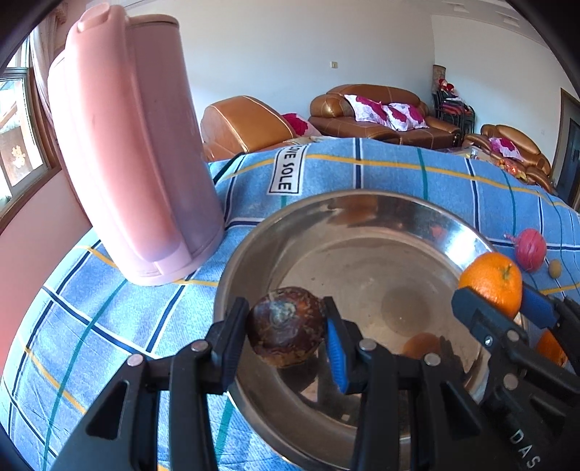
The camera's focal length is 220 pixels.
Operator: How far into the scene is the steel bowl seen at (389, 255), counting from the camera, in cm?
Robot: 18.5 centimeters
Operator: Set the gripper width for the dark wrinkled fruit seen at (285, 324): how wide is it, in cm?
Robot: 3.7 centimeters
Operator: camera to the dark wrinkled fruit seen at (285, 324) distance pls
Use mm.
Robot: 94 millimeters
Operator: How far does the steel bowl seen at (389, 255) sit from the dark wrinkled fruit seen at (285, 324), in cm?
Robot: 13.4 centimeters
